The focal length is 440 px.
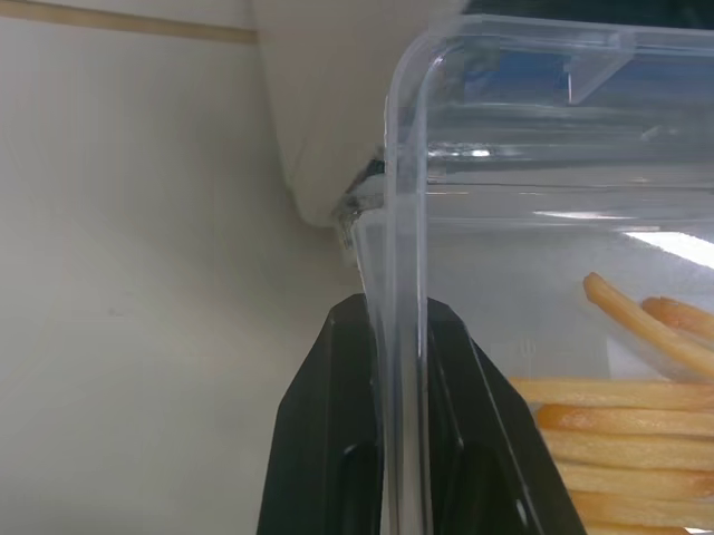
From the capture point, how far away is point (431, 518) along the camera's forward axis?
6.7 centimetres

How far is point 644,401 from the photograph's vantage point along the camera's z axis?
0.119 metres

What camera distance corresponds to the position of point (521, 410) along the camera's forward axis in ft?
0.212

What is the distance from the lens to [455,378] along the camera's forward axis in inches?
2.64

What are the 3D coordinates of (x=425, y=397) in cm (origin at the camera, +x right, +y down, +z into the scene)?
(1.1, 2.0, 7.0)

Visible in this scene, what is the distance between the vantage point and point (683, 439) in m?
0.116

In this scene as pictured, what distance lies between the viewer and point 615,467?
0.369 ft

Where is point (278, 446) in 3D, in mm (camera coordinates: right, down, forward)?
(-11, 25, 61)

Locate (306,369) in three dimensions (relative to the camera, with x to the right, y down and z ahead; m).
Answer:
(-0.008, 0.016, 0.069)

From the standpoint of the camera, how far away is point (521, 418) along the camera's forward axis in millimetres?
63

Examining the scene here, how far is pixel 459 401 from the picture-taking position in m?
0.064

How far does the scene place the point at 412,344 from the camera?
0.075 meters
